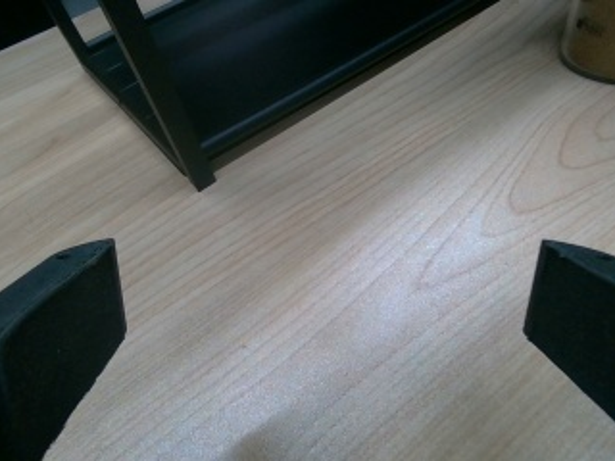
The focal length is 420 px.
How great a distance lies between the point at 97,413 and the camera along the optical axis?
0.104 m

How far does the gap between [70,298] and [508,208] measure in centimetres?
11.7

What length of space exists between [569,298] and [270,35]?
7.99 inches

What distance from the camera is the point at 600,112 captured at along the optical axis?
0.149 m

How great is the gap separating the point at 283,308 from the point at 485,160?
0.275 feet

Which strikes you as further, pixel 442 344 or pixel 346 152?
pixel 346 152

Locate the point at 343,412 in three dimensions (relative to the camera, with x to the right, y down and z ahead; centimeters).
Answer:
(0.8, 4.1, 9.5)

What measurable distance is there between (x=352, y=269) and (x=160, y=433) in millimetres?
66

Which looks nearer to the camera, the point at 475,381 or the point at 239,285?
the point at 475,381

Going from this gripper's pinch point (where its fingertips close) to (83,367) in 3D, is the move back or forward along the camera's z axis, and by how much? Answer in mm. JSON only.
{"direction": "back", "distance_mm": 51}

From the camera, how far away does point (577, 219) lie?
12.0 centimetres

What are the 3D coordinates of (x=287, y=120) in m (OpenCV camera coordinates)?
(-0.009, -0.048, 0.182)

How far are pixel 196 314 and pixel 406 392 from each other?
0.061m

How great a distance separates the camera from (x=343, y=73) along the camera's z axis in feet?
0.611

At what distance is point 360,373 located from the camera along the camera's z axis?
101mm

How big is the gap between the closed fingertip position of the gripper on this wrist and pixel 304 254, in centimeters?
1.5

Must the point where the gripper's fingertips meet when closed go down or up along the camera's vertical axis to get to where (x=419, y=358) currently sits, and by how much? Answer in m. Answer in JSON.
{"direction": "down", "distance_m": 0.023}

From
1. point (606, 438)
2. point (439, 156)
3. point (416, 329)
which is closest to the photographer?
point (606, 438)

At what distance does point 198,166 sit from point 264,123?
0.114 feet

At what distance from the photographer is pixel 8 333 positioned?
0.047 meters

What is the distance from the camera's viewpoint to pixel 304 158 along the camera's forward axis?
161mm

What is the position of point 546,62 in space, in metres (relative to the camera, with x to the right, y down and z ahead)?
(0.097, -0.069, 0.176)

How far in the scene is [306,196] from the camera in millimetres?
147

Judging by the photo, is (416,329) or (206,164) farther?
(206,164)

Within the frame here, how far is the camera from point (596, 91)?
0.157 meters

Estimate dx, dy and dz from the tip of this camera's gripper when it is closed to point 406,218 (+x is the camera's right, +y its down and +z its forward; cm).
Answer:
(2.8, -1.2, 1.8)

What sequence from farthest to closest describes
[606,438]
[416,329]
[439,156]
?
[439,156]
[416,329]
[606,438]
